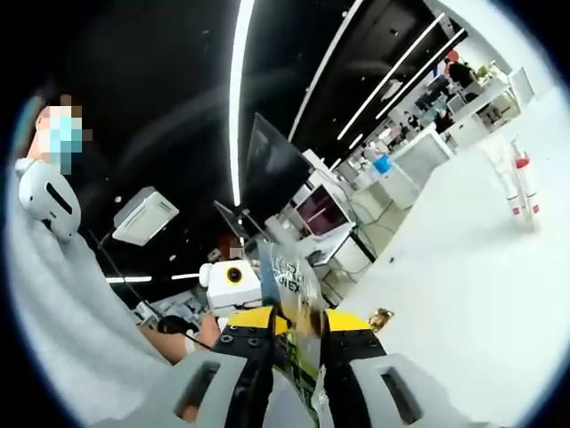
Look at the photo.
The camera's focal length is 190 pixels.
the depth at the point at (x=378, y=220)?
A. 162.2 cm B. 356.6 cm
B
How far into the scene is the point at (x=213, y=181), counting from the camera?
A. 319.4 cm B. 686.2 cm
A
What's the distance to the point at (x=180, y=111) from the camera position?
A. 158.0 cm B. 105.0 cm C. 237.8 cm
A
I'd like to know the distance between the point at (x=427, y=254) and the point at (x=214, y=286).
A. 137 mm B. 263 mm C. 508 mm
C
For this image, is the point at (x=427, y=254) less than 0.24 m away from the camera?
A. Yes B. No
B
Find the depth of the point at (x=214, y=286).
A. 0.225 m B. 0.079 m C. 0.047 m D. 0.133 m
A
